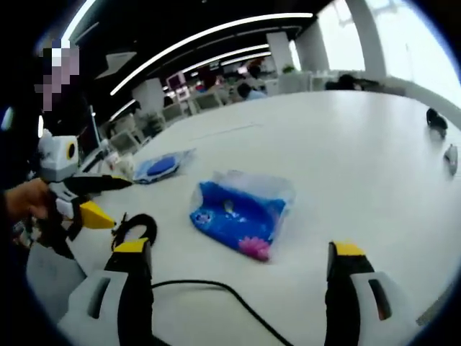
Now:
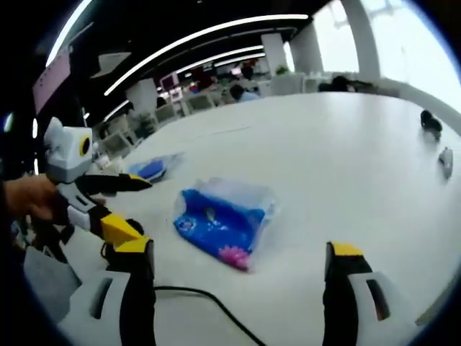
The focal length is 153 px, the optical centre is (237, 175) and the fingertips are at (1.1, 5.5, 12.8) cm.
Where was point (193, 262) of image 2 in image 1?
[210, 254]
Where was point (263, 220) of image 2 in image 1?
[283, 210]
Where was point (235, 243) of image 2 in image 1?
[255, 234]
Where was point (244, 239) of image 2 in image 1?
[264, 230]
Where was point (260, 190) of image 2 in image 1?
[276, 183]
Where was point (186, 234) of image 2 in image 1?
[204, 227]
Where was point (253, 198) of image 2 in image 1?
[269, 191]
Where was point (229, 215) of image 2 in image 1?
[248, 206]
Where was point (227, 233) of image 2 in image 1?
[246, 225]
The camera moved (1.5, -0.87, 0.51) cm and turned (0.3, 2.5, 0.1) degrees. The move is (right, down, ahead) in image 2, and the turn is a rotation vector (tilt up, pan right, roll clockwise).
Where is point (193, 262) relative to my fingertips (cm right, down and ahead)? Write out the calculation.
Same point in image 1: (210, 254)
Lens distortion: too large to triangulate
Estimated depth: about 16.4 cm
Right of the camera: about -5.5 cm
Down from the camera: about 10.8 cm
Offset = (right, down, depth) - fingertips = (-5.5, 10.8, 16.4) - (1.1, 5.5, 12.8) = (-6.6, 5.3, 3.6) cm
Between the fingers? no
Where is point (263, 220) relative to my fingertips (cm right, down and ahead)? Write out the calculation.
Same point in image 1: (283, 210)
Lens distortion: small
Corrected for the turn = (283, 210) rotated by (-0.3, -2.5, -0.1) degrees = (276, 210)
Shift in x = 276 - 263 = 13 px
Pixels from centre = 276 - 237 = 39 px
Depth = (focal length * move right - pixels from centre * move ahead) / shift = (153 * 1.5 - 39 * 0.51) / 13 = (229.5 - 19.89) / 13 = 209.61 / 13 = 16.1 cm
Right of the camera: about 2.9 cm
Down from the camera: about 5.0 cm
Offset = (right, down, depth) - fingertips = (2.9, 5.0, 16.1) - (1.1, 5.5, 12.8) = (1.8, -0.5, 3.3) cm
Between the fingers? no
